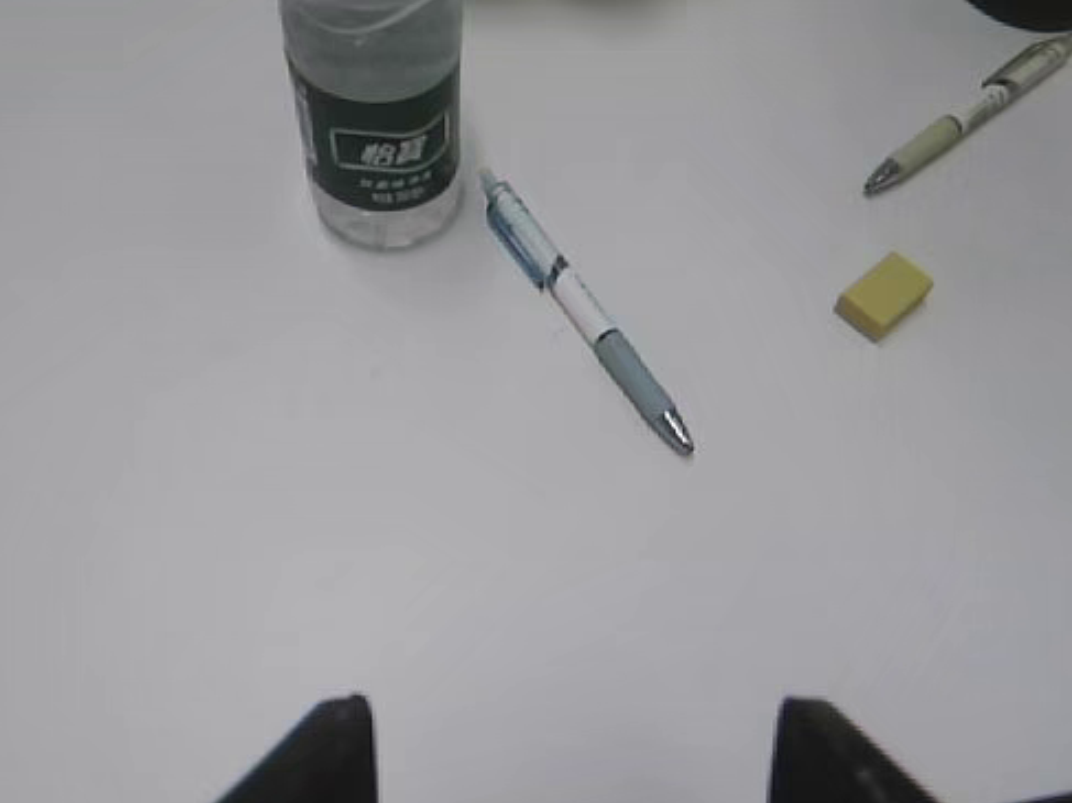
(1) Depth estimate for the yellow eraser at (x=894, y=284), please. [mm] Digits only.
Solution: 419
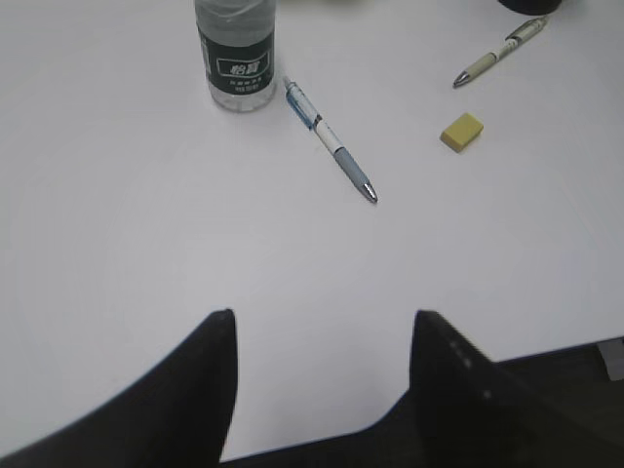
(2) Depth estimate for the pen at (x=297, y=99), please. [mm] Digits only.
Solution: 425
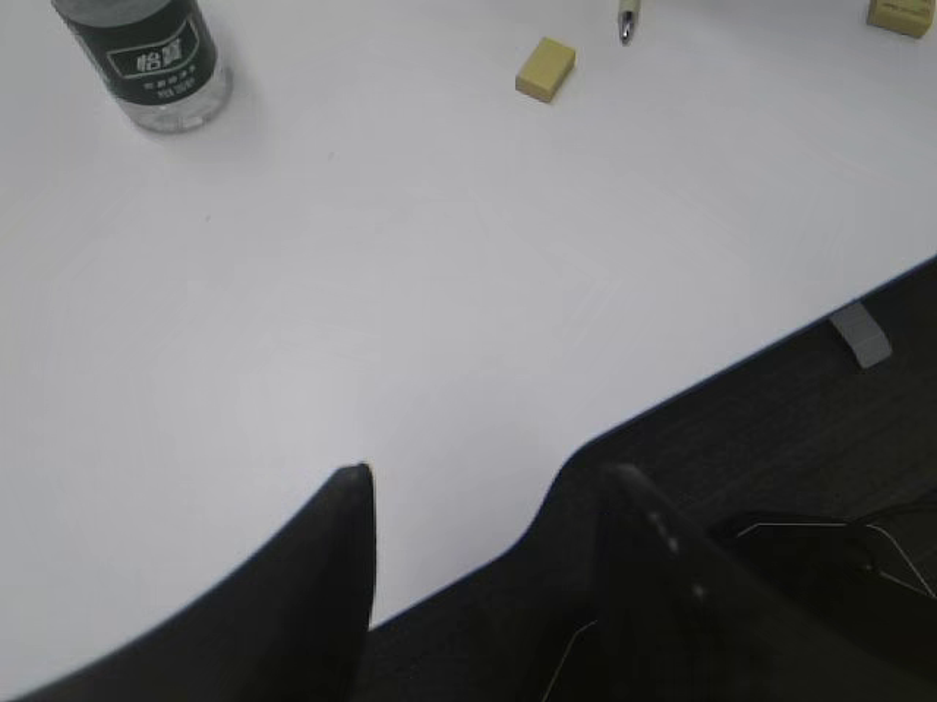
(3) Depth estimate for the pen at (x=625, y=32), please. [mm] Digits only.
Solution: 407
